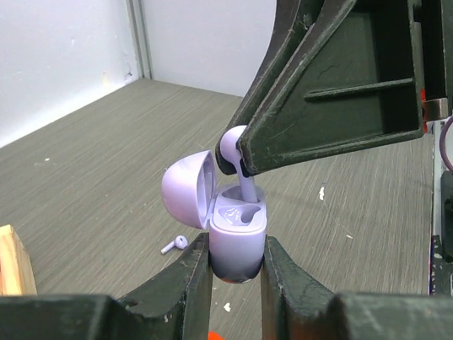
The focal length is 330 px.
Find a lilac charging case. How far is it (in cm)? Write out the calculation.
Position in the image: (200, 206)
Opposite edges: (184, 158), (261, 262)
Size in the image = sqrt((261 - 184)^2 + (262 - 158)^2) = 129 px
Physical size ≈ 4.7 cm
Depth = focal length * physical size / size in the image = 330 * 4.7 / 129 = 12.0 cm
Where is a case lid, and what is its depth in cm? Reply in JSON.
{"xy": [189, 181], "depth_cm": 11.1}
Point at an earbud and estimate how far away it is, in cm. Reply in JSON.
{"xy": [180, 242], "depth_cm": 40.0}
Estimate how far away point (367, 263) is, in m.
0.39
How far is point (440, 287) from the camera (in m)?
0.36
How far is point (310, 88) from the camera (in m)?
0.13
